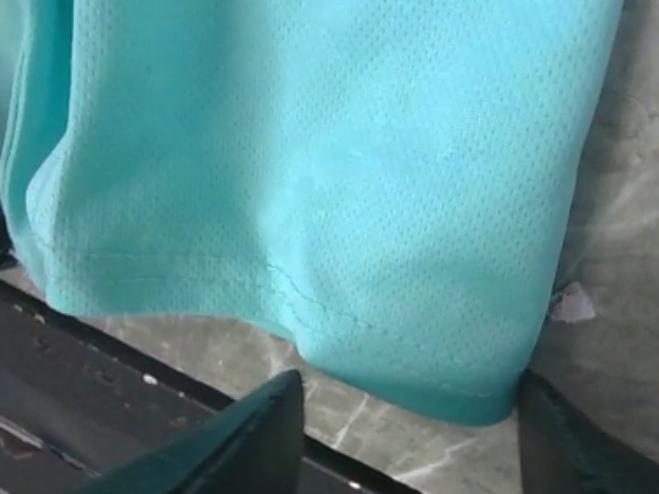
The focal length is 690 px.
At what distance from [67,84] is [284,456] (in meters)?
0.10

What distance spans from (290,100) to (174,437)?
0.14 metres

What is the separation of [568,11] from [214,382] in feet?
0.50

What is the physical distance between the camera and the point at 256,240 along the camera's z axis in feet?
0.52

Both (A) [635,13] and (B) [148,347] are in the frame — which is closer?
(A) [635,13]

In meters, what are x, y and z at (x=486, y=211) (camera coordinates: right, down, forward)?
(0.028, -0.006, 0.121)

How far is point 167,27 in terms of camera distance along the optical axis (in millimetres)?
143

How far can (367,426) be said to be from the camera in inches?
7.19

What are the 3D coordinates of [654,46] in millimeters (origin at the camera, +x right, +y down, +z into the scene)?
(52, -33, 107)

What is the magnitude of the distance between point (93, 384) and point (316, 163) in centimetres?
14.8

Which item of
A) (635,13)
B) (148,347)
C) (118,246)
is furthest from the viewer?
(148,347)

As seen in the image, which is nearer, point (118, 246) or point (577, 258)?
point (577, 258)

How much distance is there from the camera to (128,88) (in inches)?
5.59

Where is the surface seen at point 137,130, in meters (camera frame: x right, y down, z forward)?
(-0.037, -0.023, 0.146)

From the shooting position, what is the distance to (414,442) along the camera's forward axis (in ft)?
0.57

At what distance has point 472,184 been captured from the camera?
0.12 meters

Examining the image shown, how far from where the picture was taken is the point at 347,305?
5.50 inches

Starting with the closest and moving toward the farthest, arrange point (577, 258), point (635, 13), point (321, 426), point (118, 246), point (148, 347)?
point (635, 13), point (577, 258), point (118, 246), point (321, 426), point (148, 347)

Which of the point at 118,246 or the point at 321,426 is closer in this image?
the point at 118,246

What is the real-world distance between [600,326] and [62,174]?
109mm

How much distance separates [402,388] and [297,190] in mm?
47

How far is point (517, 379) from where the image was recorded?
0.442 ft

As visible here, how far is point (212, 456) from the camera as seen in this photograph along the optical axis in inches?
3.78
